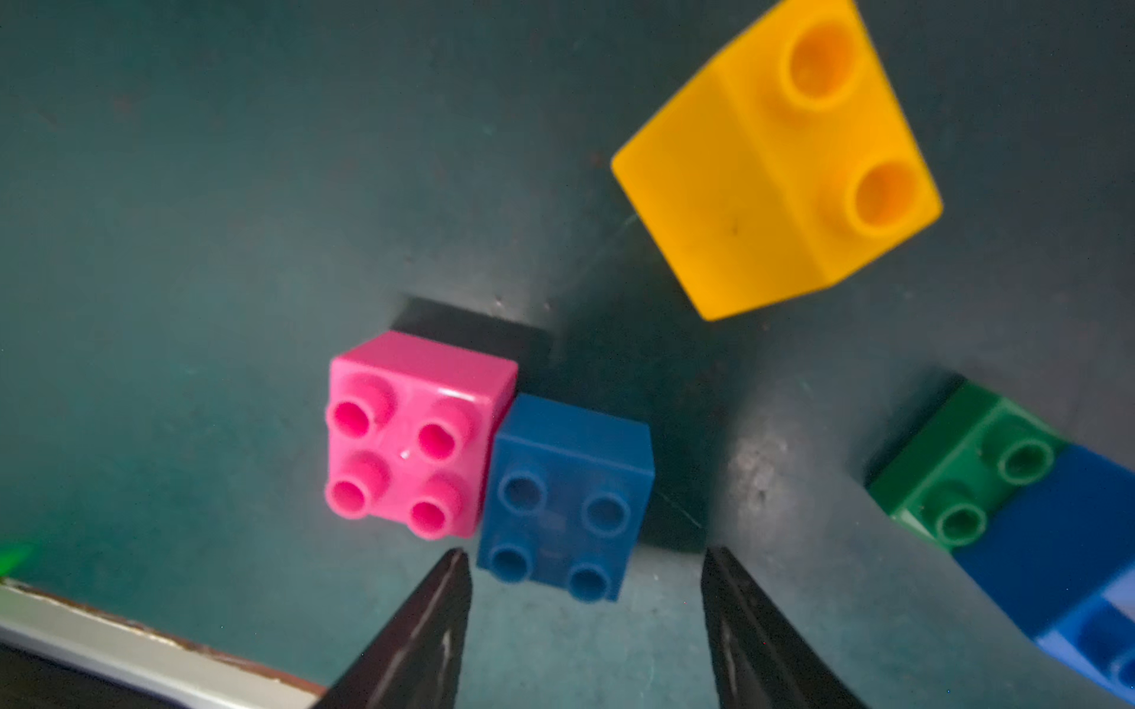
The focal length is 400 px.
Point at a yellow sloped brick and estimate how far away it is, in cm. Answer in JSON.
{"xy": [774, 166], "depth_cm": 5.3}
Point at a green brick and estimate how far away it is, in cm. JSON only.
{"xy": [970, 484], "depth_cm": 8.2}
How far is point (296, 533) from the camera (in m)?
0.115
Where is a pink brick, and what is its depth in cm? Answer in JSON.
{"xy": [418, 436], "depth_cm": 7.5}
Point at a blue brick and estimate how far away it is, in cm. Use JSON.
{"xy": [566, 497], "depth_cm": 7.7}
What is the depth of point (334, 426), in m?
0.076
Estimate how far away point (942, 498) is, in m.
0.082
